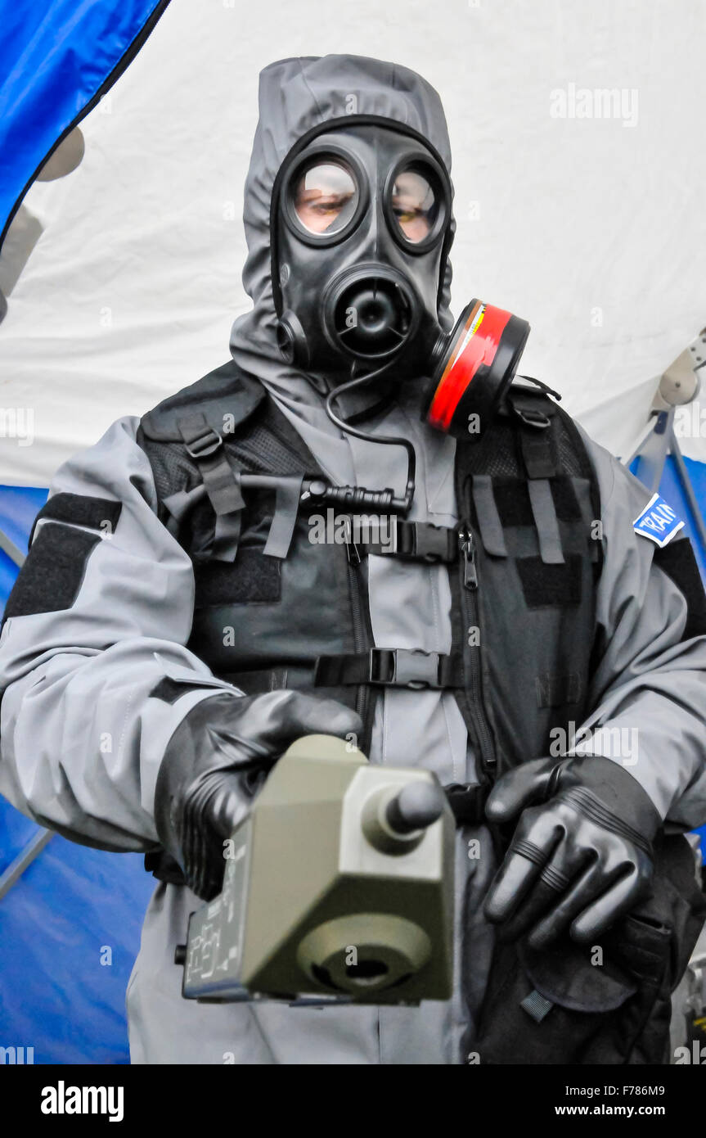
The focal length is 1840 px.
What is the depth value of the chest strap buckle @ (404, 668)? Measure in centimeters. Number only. 158.9
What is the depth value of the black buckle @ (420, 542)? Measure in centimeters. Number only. 163.4
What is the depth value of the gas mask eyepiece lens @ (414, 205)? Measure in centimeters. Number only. 173.8
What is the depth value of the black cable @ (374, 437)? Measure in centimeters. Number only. 164.4
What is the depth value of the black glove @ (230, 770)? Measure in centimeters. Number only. 134.7
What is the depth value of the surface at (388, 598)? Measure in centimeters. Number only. 162.6
